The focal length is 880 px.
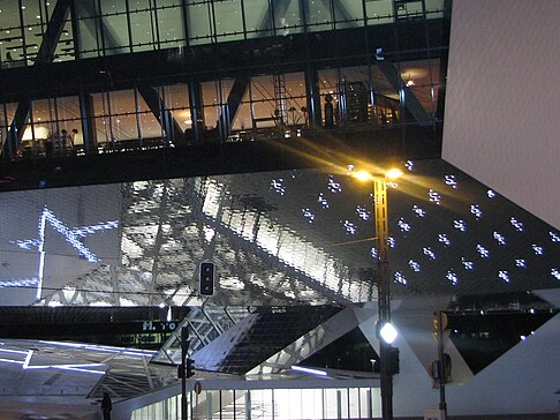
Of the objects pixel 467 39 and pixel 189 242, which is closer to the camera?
pixel 467 39

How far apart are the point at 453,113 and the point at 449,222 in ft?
18.2

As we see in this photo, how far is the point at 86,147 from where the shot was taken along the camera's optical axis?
38.4 meters

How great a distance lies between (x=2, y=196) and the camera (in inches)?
1550

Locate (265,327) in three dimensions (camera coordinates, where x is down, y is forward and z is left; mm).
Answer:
(7001, 52847, 872)

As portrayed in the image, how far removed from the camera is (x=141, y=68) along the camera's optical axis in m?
37.3

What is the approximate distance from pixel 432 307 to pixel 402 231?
8.06 metres

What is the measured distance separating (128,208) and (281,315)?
16.1 metres

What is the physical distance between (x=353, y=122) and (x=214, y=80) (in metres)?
6.09

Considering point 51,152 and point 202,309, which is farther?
point 202,309

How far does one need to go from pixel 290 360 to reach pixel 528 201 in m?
21.2

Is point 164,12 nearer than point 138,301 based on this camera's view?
Yes

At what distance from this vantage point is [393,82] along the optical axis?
36642 mm

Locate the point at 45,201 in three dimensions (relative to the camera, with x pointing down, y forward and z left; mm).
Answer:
(-398, 39826, 10727)

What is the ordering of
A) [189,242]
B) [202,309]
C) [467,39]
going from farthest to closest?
[202,309] → [189,242] → [467,39]

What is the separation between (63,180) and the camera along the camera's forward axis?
3844 cm

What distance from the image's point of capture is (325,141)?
36.8 meters

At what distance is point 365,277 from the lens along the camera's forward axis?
44.2 metres

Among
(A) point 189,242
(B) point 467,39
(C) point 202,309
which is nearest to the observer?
(B) point 467,39

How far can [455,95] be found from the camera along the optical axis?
3531cm

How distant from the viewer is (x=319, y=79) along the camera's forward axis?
37012 millimetres

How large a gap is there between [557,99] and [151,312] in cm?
4479

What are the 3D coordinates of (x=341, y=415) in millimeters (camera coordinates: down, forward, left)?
(10915, 47073, -3255)
